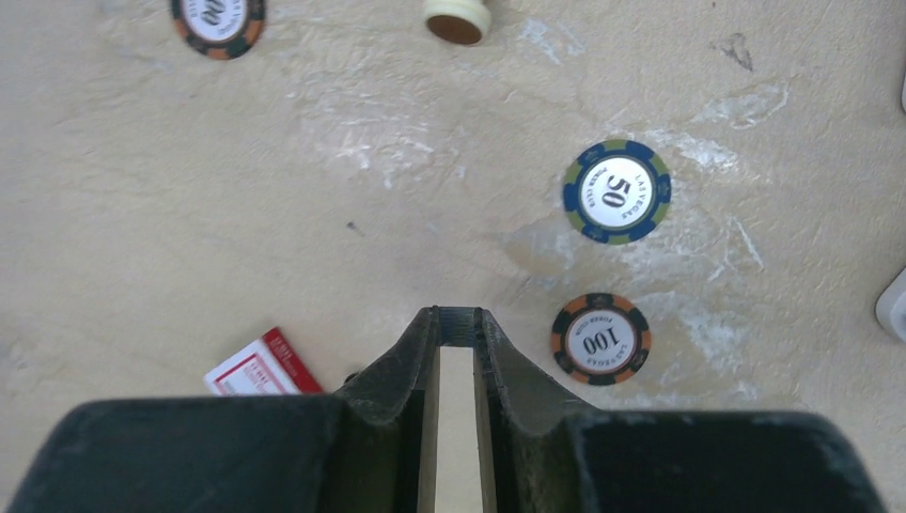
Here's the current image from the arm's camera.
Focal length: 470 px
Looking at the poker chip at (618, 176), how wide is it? approximately 3.9 centimeters
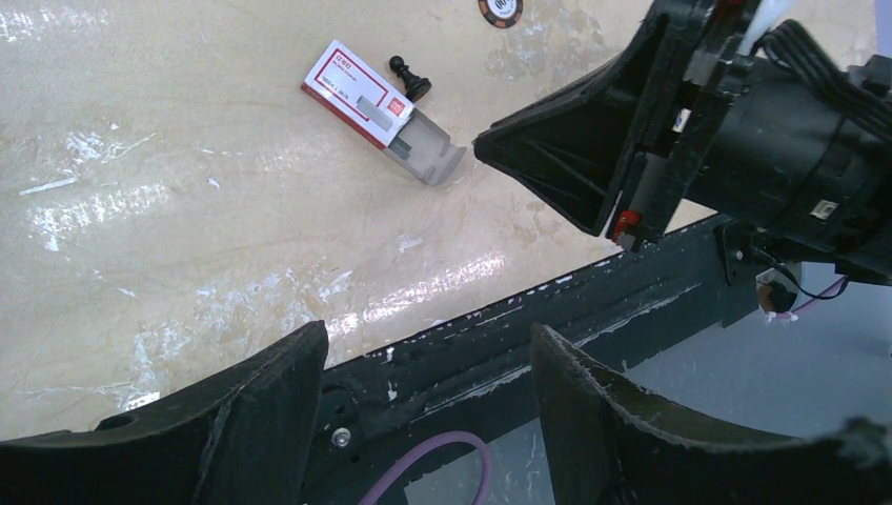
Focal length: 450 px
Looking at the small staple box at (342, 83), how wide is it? approximately 4.1 centimeters
